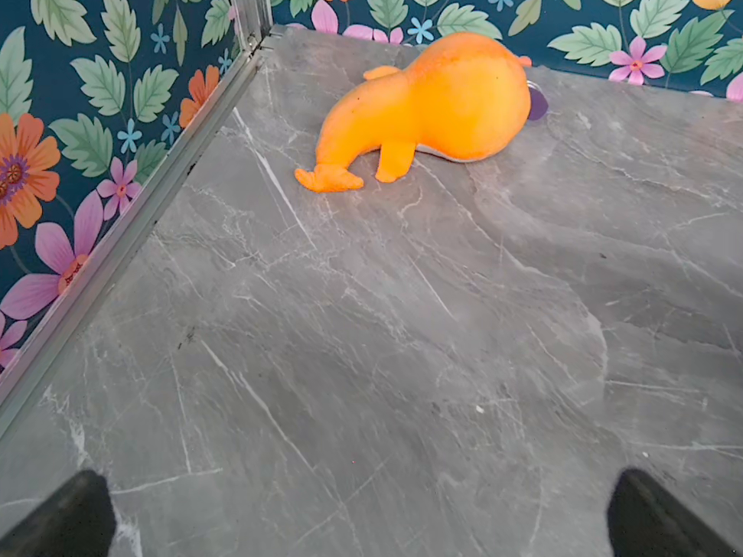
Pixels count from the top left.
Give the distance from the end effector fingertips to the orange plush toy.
About 38.2 cm.

